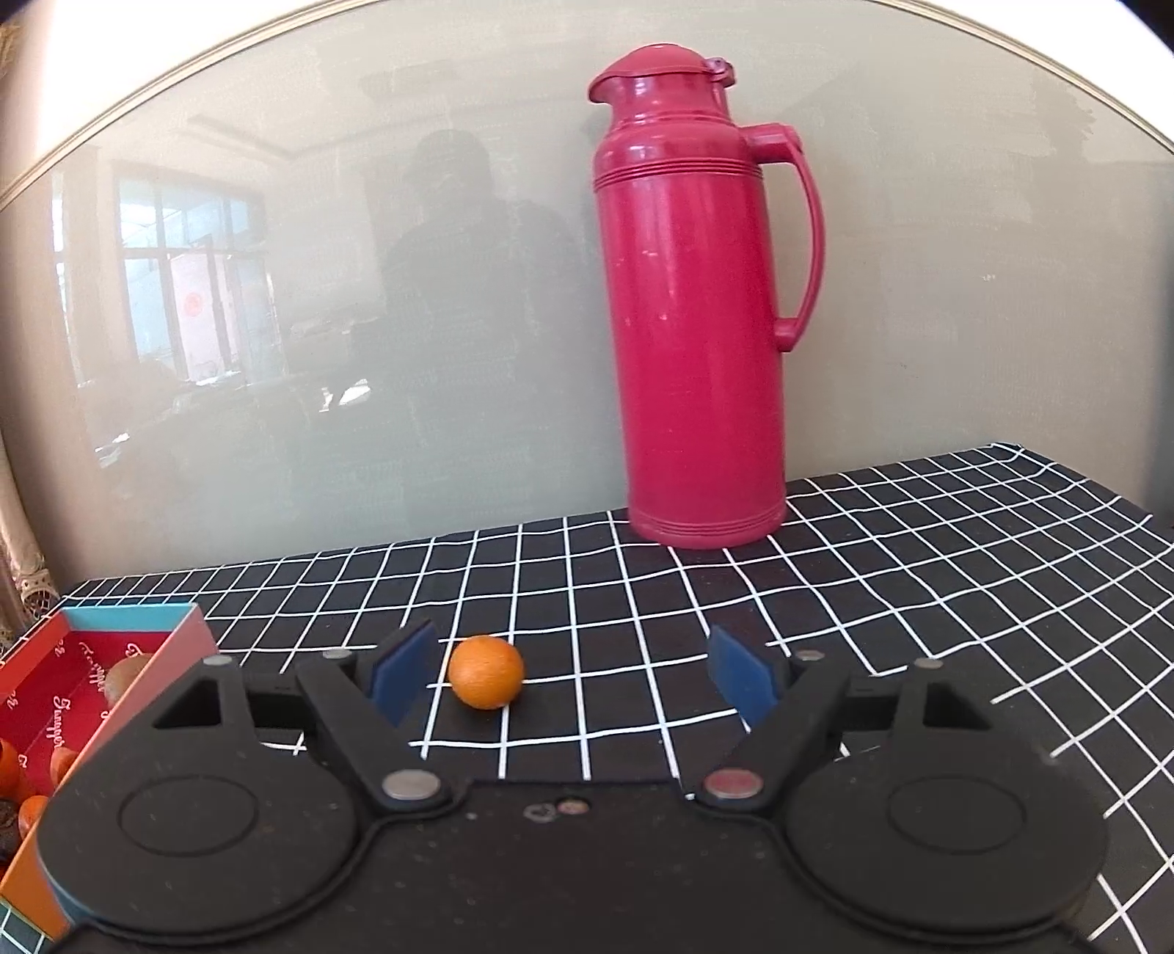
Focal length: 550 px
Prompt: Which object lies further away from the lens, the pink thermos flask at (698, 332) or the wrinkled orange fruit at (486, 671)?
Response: The pink thermos flask.

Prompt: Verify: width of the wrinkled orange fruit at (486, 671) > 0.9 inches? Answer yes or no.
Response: Yes.

